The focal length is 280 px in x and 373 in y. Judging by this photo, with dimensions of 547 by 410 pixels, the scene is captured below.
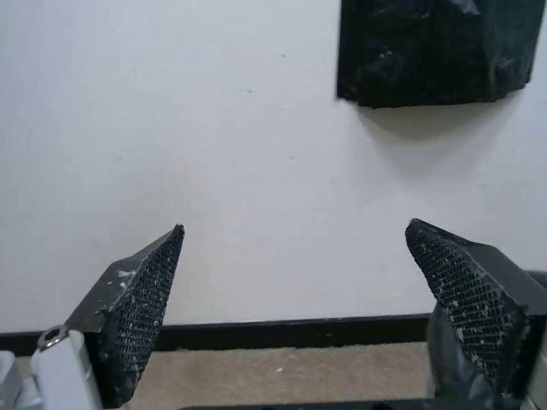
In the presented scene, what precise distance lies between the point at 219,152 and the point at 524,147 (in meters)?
0.55

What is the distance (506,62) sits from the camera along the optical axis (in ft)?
1.41

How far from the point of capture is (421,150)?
504mm

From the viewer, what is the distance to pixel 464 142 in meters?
0.50

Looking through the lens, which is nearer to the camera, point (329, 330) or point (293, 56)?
point (293, 56)

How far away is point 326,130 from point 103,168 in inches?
16.71

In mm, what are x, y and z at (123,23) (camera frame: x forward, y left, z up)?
(456, 251, 231)

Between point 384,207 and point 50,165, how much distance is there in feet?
2.13

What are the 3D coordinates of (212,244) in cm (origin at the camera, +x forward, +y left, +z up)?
(56.7, 12.5, -5.5)

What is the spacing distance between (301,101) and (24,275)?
0.65 m

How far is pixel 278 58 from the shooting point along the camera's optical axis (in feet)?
1.53

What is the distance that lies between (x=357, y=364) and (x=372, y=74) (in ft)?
1.42

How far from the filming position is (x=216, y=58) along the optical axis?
1.538 feet

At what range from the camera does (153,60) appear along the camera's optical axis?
472 millimetres

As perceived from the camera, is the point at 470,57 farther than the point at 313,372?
No

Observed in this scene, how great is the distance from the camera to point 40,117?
19.77 inches

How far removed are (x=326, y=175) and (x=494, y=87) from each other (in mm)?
286

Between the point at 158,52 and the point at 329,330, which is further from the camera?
the point at 329,330

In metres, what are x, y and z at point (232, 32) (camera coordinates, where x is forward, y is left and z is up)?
(0.457, 0.069, 0.218)

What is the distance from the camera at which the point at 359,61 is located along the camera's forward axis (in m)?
0.45

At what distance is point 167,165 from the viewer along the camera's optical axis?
523 mm
